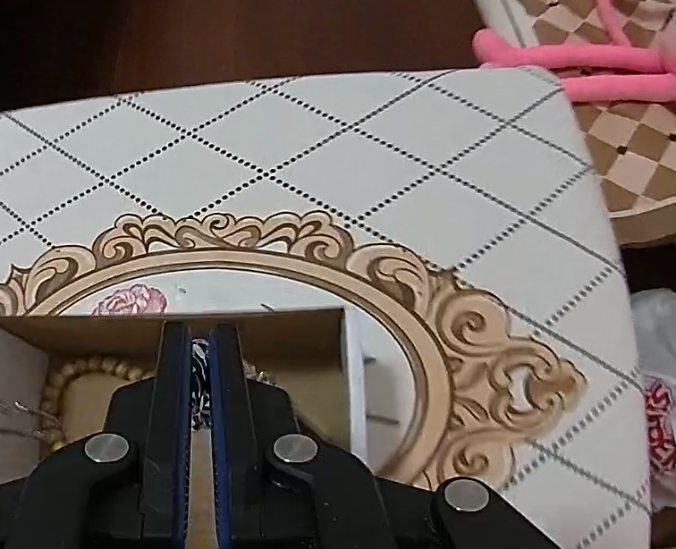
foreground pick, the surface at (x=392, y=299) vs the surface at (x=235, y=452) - The surface at (x=235, y=452)
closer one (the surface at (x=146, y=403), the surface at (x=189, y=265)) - The surface at (x=146, y=403)
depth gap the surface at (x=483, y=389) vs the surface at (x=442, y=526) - 213mm
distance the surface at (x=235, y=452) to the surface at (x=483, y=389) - 226mm
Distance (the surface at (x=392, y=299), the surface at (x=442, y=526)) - 234mm
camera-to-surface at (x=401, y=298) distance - 307mm
